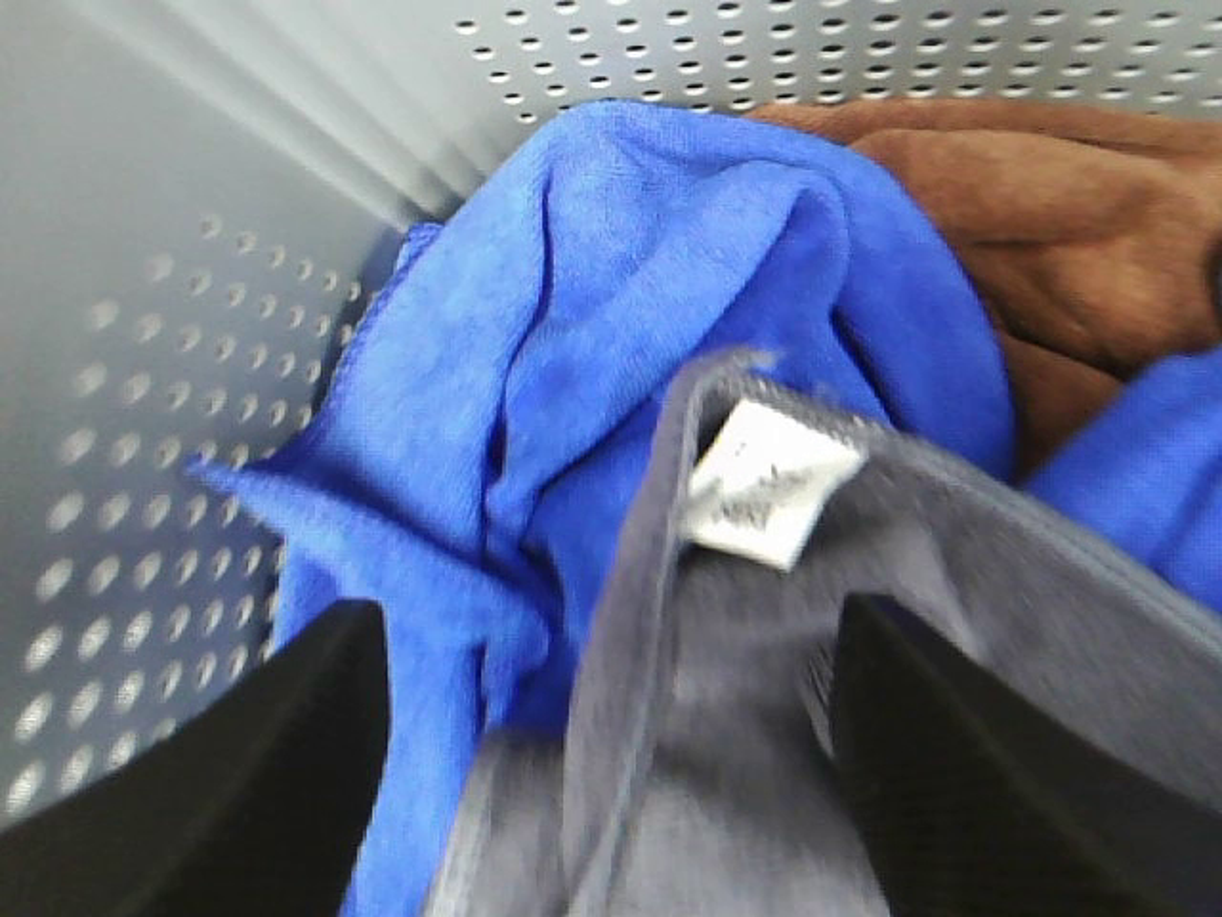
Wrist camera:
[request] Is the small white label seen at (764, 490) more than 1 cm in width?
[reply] yes
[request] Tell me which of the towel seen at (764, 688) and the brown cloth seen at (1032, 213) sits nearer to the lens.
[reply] the towel
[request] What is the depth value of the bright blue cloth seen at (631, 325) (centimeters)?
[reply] 19.4 cm
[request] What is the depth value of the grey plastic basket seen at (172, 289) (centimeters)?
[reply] 16.3 cm
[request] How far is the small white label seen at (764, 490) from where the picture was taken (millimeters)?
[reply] 170 mm
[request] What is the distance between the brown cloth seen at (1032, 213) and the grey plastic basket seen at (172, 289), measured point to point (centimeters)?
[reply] 17.6 cm
